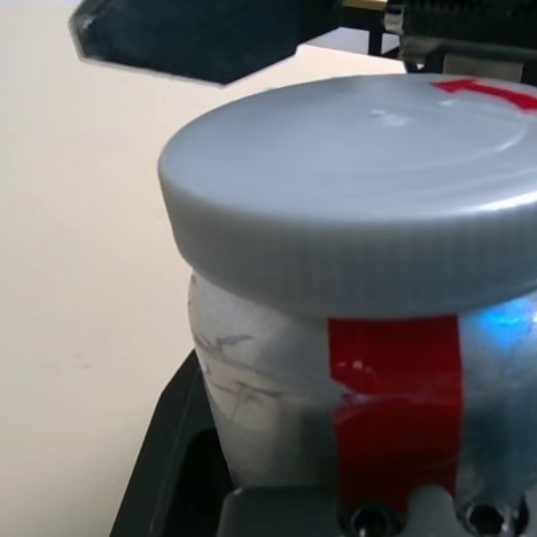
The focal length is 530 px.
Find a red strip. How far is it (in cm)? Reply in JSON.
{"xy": [398, 429], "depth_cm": 6.2}
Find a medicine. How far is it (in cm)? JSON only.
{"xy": [389, 236], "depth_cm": 5.3}
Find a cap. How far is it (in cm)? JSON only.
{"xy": [376, 196], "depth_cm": 5.5}
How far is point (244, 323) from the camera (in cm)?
6.5
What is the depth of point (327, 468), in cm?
6.6
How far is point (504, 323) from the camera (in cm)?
6.1
